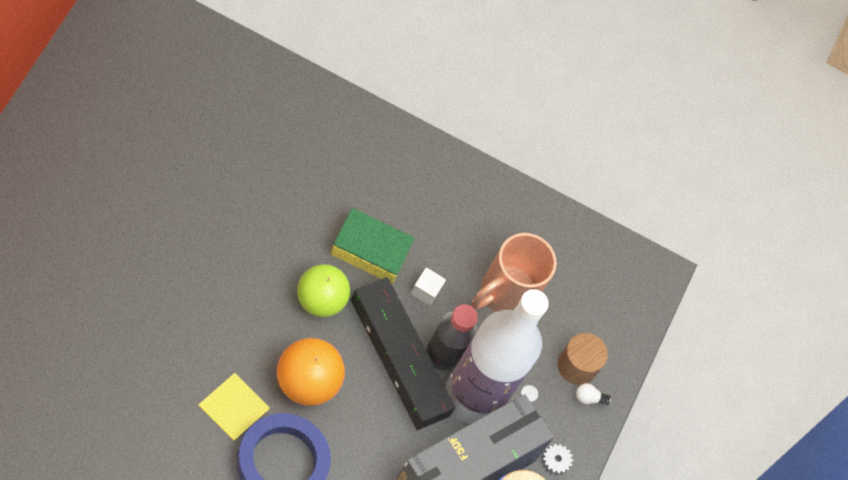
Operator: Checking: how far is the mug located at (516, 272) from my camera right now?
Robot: 2.76 meters
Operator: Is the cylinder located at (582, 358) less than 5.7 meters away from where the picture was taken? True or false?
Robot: true
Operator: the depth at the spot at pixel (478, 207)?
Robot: 2.79 meters
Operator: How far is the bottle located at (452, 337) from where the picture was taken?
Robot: 2.61 meters
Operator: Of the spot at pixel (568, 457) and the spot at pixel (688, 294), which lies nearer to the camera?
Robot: the spot at pixel (568, 457)
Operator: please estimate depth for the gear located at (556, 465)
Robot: 2.65 meters
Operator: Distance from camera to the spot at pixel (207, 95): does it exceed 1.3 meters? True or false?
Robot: true
